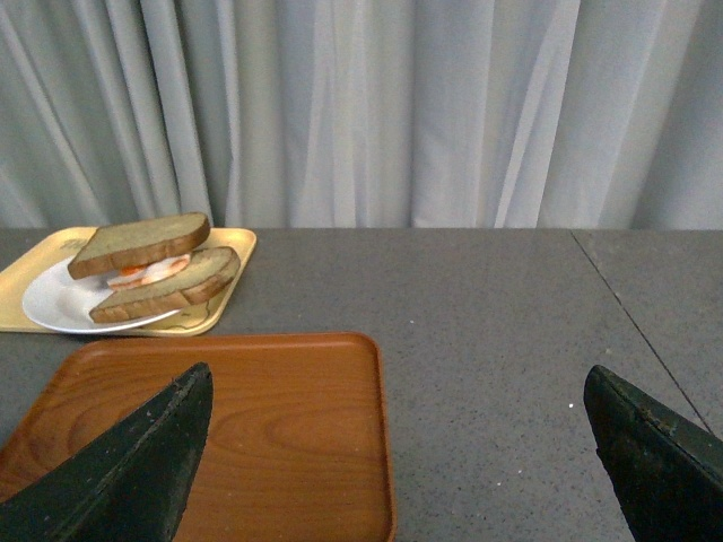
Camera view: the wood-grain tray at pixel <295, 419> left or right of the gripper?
left

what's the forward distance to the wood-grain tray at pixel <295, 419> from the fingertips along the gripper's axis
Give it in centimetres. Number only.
19.7

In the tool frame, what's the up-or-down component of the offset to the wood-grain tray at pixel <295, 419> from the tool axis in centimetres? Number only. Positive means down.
+23.0

